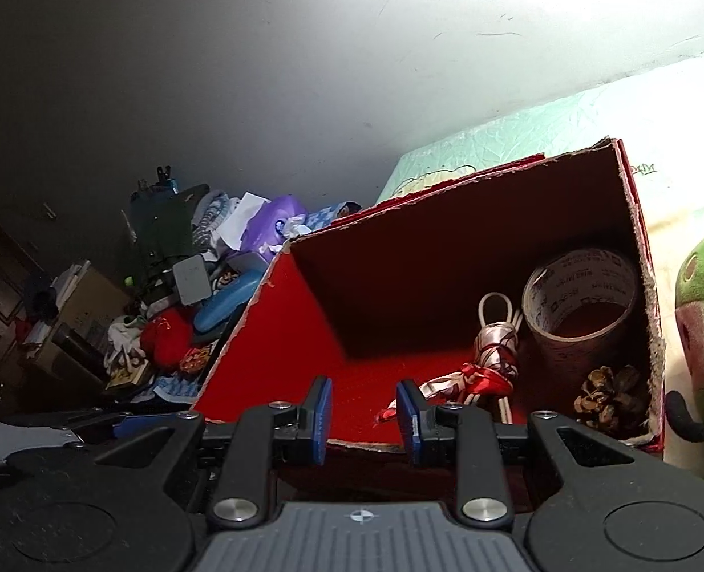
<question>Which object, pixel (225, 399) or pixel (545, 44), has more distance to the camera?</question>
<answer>Pixel (545, 44) is further away.</answer>
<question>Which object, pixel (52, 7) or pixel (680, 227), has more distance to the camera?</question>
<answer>Pixel (52, 7) is further away.</answer>
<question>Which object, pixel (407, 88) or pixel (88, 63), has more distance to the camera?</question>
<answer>Pixel (88, 63) is further away.</answer>
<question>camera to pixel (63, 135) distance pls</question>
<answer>It's roughly 1024 mm from the lens.</answer>
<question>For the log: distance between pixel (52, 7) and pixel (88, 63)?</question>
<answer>Just about 201 mm.</answer>
